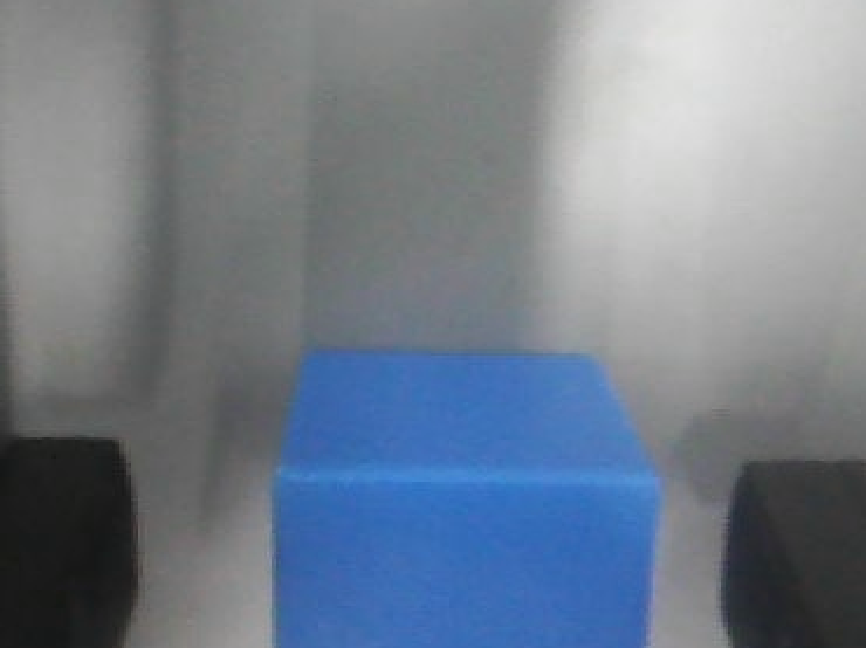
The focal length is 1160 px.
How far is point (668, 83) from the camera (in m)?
0.124
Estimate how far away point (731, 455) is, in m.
0.135
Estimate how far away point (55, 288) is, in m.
0.127
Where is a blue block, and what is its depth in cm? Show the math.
Position in the image: (469, 497)
Endpoints: (275, 580), (649, 580)
Apparent size = 649 − 275 = 374 px
Physical size ≈ 3.2 cm
Depth = focal length × physical size / apparent size = 1160 × 3.2 / 374 = 9.9 cm
